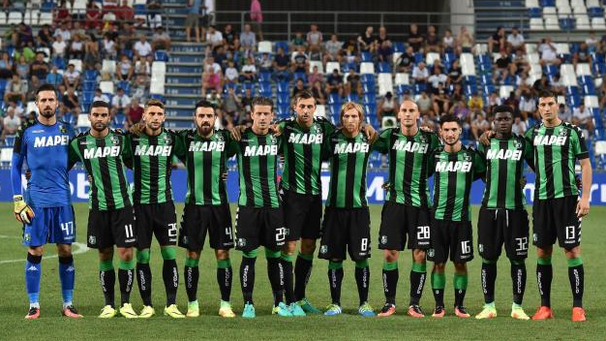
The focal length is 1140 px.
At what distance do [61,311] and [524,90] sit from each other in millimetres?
21068

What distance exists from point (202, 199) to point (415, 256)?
2.18 meters

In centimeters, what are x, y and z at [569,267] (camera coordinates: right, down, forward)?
(259, 94, 1105)

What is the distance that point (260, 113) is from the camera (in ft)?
36.6

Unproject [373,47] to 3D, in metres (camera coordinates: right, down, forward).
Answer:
(2.05, -3.58, 33.31)

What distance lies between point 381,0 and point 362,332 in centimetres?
2932

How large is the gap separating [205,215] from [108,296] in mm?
1221

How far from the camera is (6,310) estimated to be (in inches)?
454

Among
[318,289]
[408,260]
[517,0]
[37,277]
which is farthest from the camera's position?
[517,0]

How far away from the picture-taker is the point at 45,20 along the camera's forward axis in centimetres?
3412

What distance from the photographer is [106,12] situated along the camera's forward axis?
33.2 meters

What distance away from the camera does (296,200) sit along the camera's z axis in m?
11.3

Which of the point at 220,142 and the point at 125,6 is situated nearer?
the point at 220,142

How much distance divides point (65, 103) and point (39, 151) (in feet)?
63.2

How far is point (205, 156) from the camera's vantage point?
11125 millimetres

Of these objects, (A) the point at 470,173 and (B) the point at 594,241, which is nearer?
(A) the point at 470,173

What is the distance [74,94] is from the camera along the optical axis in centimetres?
3019

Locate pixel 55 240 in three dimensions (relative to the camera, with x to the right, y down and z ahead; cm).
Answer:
(-240, 68, 1103)

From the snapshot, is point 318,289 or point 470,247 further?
point 318,289

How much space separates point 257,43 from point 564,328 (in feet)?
79.2

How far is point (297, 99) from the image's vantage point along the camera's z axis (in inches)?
451

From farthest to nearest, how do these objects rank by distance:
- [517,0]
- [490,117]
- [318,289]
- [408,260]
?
[517,0] > [490,117] > [408,260] > [318,289]

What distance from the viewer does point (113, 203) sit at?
35.7 feet
